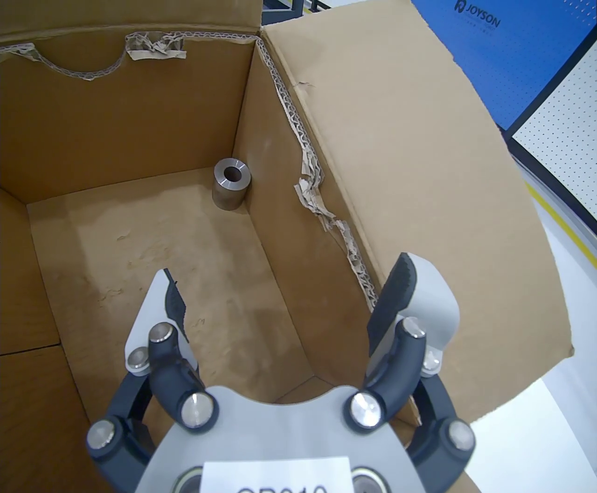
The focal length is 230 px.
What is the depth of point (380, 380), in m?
0.065
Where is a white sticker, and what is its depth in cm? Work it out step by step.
Location: (328, 475)
Endpoints: (202, 475), (350, 475)
Span in the image = 350 - 202 = 148 px
Real span ~ 3.5 cm
Depth = focal length * real span / span in the image = 230 * 3.5 / 148 = 5.4 cm
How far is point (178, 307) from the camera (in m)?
0.104
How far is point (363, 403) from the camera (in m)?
0.058
